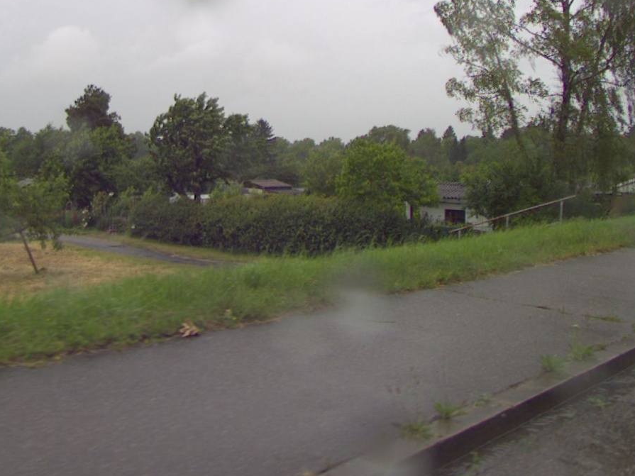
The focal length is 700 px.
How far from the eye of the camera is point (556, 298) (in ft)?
27.3

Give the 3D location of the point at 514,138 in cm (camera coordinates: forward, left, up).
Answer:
(3172, -806, 410)

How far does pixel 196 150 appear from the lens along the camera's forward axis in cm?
3087

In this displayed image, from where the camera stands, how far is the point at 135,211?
31.8m

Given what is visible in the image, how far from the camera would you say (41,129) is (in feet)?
243

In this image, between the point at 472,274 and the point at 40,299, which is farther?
the point at 40,299

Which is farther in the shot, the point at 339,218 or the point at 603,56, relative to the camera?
the point at 603,56

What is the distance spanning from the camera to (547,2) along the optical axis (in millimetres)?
28144

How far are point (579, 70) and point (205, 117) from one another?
15.0 m

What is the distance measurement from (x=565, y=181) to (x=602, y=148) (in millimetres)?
4421

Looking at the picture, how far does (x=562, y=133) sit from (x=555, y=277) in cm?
2421

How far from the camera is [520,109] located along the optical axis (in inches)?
1260

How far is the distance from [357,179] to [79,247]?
10.9 metres

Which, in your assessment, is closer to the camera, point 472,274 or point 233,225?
point 472,274

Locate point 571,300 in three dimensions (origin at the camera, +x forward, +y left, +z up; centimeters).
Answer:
(837, -263, -61)

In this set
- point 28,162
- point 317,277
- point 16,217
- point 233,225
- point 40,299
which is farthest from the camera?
point 28,162

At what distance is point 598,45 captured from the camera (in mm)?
27872

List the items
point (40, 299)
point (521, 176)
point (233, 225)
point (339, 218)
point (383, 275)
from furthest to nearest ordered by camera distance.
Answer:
point (521, 176) > point (233, 225) > point (339, 218) > point (40, 299) > point (383, 275)

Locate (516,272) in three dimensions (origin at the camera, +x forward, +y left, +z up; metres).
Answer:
(10.01, -2.51, -0.40)

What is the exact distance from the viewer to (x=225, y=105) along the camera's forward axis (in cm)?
3272

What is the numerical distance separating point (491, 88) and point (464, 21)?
13.1ft

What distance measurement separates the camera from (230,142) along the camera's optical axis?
99.6 feet

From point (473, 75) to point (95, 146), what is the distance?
24.5 m
